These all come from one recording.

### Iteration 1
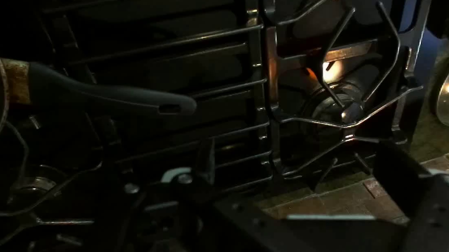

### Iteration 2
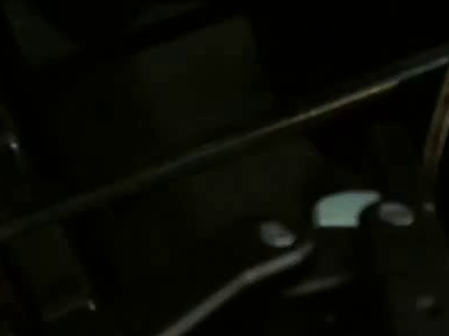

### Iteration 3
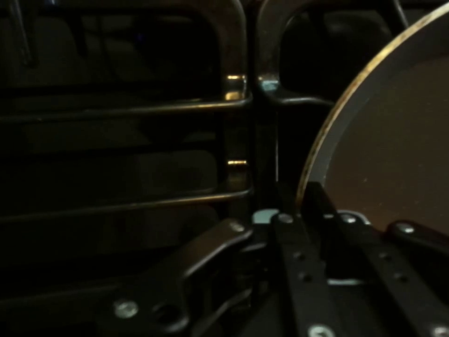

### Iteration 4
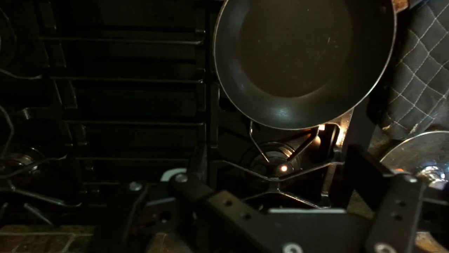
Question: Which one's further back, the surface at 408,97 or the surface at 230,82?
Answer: surface at 408,97

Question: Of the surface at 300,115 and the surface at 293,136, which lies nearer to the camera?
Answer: surface at 300,115

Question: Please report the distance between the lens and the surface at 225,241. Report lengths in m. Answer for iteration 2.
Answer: 0.121

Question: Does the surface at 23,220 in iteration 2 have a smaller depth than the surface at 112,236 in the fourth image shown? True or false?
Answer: false

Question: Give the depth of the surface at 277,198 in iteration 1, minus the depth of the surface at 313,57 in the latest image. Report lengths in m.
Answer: 0.198

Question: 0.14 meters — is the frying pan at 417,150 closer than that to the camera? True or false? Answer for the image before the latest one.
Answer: false

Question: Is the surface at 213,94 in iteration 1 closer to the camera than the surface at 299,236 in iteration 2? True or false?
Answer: false

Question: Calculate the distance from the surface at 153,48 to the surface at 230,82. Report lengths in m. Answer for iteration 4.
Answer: 0.124

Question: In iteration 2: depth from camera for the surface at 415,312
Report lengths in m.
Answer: 0.097

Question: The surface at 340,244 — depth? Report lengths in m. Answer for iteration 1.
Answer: 0.084

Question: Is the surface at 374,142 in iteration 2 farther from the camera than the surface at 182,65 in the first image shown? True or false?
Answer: false

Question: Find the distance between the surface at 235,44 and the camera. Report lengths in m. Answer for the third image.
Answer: 0.185

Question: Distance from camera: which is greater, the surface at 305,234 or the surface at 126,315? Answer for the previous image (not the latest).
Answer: surface at 305,234

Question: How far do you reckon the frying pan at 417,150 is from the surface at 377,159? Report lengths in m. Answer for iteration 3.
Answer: 0.025

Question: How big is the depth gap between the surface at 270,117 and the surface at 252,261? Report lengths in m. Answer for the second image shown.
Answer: 0.069

